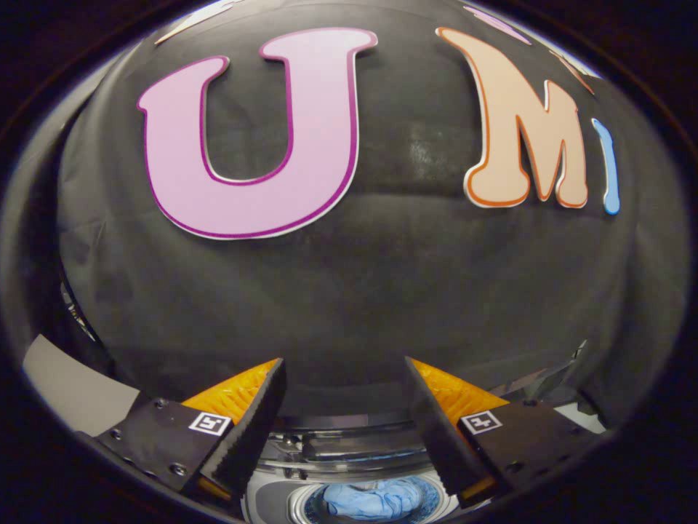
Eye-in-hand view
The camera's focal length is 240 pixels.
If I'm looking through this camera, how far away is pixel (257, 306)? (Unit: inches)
I'd say 11.5 inches.
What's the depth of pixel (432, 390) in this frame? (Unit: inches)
3.8 inches or so.
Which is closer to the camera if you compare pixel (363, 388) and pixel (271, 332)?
Pixel (271, 332) sits closer.
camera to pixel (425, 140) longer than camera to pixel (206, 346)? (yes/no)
no
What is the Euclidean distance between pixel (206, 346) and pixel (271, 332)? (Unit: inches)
5.6 inches
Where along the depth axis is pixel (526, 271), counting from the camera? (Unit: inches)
It's about 11.4 inches away.
